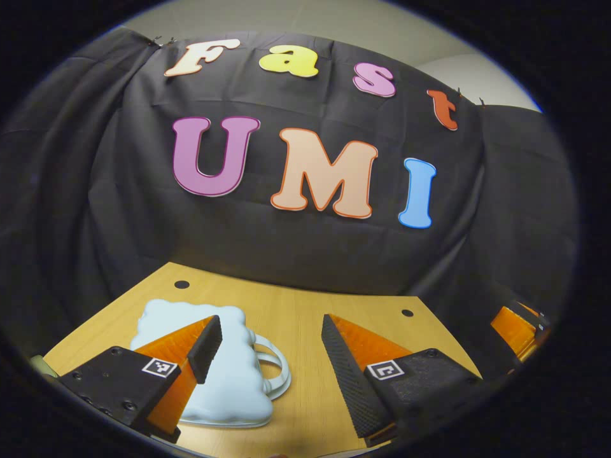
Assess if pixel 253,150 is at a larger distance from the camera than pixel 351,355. Yes
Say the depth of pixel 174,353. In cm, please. 7.5 centimeters
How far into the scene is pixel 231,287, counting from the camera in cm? 66.6 centimeters
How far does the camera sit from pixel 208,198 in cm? 62.2 centimeters
